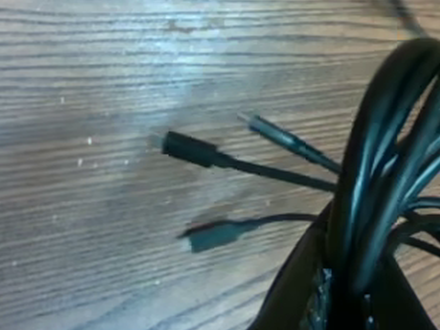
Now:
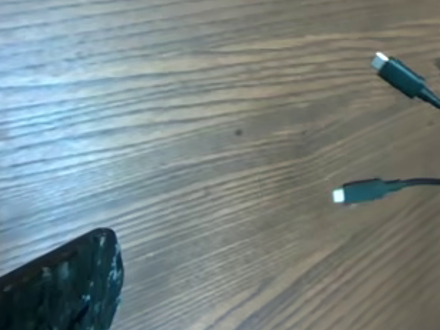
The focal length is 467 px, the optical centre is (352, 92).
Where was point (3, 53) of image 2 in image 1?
out of view
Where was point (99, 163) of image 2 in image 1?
[293, 66]
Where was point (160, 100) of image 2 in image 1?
[353, 16]
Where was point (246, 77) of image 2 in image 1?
[432, 7]
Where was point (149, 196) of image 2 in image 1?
[331, 107]
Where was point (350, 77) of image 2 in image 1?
out of view
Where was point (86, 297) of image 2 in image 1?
on the gripper
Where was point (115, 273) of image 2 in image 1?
on the gripper
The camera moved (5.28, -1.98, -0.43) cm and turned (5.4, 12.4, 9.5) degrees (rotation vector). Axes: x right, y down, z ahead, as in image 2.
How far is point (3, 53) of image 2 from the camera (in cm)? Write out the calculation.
Same point in image 1: out of view, so can't triangulate
Depth ≈ 24.5 cm
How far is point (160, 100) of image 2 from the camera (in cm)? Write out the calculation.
Same point in image 1: (353, 16)
Lens distortion: small
Without the rotation = (353, 16) rotated by (-5.4, -12.4, -9.5) degrees = (242, 69)
Disparity in x = 242 − 160 = 82 px
Pixels from centre = 242 − 352 = -110 px
Depth = (focal length × move right − pixels from centre × move ahead) ÷ disparity = (467 × 5.28 − (-110) × (-0.43)) ÷ 82 = (2465.76 − 47.3) ÷ 82 = 2418.46 ÷ 82 = 29.5 cm
